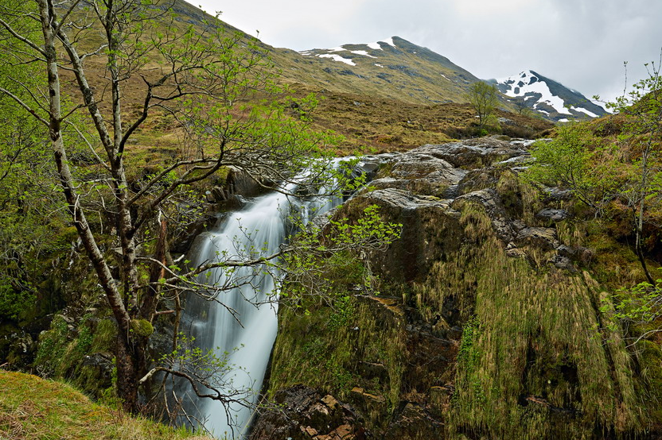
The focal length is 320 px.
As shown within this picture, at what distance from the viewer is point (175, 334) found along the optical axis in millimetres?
7360

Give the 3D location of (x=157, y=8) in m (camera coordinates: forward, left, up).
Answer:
(6.05, 3.25, 3.97)

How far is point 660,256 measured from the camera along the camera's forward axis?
310 inches

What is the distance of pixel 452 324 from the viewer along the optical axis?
8666mm

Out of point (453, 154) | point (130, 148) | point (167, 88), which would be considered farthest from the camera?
point (167, 88)

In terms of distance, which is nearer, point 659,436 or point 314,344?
point 659,436

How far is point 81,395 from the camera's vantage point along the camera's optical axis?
20.4 feet

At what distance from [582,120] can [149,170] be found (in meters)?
20.8

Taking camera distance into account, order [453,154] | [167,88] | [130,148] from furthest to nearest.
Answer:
[167,88] → [130,148] → [453,154]

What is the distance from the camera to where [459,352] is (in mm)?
8186

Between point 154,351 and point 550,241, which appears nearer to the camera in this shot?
point 550,241

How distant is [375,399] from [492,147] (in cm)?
1424

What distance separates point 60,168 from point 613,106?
1102 cm

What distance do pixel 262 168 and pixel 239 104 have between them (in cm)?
125

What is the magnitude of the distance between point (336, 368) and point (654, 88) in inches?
379

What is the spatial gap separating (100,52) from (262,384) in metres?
10.7

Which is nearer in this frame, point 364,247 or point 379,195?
point 364,247

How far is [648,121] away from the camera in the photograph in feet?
20.3

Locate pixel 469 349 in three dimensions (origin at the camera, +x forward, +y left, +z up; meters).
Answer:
(8.09, -3.45, -3.23)

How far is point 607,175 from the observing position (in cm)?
922

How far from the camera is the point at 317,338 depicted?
9.70m

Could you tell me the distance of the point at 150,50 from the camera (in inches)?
221

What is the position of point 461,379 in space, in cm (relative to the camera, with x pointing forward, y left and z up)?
(785, -316, -387)
